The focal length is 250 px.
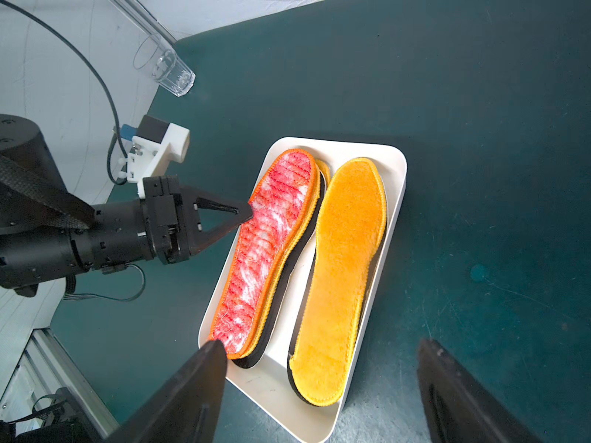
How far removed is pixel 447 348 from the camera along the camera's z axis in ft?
0.71

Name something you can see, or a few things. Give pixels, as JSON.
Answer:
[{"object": "thin black cable", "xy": [105, 91]}]

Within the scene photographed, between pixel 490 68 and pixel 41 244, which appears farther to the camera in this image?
pixel 490 68

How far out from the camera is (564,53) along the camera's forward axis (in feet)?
0.77

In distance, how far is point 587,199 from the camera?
19.6cm

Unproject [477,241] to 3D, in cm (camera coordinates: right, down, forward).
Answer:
(17.5, 1.8, 22.8)

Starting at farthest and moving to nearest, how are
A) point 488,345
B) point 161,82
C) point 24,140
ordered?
point 161,82 → point 488,345 → point 24,140

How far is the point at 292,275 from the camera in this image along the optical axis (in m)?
0.31

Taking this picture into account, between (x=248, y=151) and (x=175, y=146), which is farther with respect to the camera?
(x=248, y=151)

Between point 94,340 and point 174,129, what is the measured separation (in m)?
0.42

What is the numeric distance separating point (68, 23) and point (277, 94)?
19.91 inches

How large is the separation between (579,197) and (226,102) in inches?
20.99

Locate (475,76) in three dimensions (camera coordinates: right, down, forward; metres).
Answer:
(0.210, -0.158, 0.274)

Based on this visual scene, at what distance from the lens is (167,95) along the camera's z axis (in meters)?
0.64

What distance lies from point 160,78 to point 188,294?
432mm

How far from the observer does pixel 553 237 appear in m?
0.20

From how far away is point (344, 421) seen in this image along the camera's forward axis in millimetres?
242

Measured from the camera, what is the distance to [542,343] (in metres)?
0.19
